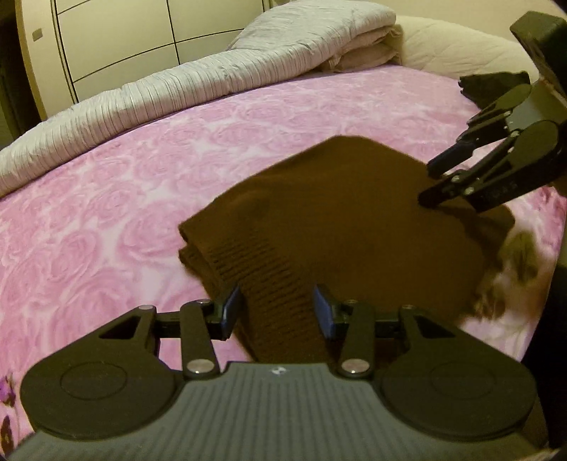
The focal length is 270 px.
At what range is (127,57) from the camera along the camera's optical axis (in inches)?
48.61

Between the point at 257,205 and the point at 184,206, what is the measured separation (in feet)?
0.424

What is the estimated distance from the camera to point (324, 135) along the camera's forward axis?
16.91 inches

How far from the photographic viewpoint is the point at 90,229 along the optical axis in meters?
0.287

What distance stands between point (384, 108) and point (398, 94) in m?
0.153

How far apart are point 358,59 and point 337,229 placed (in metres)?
0.936

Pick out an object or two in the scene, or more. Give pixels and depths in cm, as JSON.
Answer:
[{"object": "brown sweater", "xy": [340, 220], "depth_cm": 21.4}, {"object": "pink bed", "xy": [106, 220], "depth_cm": 29.9}]

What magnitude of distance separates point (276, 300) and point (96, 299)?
0.578 feet

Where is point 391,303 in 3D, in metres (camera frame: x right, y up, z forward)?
(0.072, -0.051, 0.154)

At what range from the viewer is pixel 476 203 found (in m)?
0.153

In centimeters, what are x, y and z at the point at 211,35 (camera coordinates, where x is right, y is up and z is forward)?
(-47.7, 131.2, 144.2)

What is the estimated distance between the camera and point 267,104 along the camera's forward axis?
0.592 metres

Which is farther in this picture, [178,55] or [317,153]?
[178,55]

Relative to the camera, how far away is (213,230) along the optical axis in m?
0.209

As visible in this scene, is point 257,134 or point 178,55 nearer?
point 257,134

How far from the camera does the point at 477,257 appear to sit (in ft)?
0.544

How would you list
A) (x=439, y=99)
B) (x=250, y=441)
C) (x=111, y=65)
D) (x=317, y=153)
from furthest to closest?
(x=111, y=65) → (x=439, y=99) → (x=317, y=153) → (x=250, y=441)

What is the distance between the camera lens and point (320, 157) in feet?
0.923
